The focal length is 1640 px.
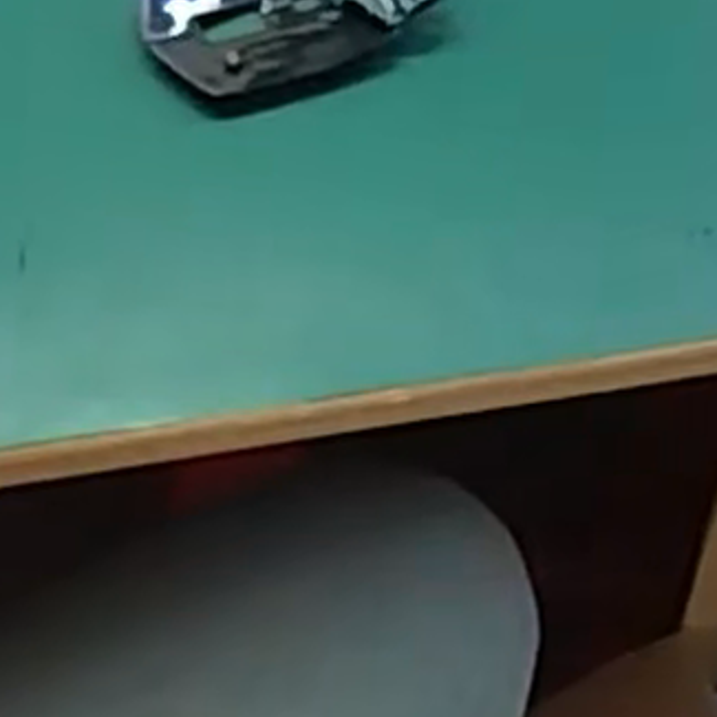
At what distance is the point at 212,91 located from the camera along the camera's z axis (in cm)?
43.0

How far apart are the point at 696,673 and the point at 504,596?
157 mm

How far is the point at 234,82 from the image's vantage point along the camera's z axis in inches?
17.01

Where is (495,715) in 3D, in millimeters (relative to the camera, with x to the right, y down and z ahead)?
(51, 134, 613)

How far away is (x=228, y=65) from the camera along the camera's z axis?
433mm

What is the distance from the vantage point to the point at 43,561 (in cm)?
56.4

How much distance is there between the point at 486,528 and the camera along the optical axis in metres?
0.633

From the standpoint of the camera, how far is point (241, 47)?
434mm

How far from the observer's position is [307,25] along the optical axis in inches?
17.31

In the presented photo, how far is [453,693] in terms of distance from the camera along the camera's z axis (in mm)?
591

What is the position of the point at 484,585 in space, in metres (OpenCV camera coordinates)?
(0.047, 0.086, 0.617)

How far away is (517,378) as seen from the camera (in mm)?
395

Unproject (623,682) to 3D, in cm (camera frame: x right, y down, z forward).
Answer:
(11.9, 14.6, 73.7)
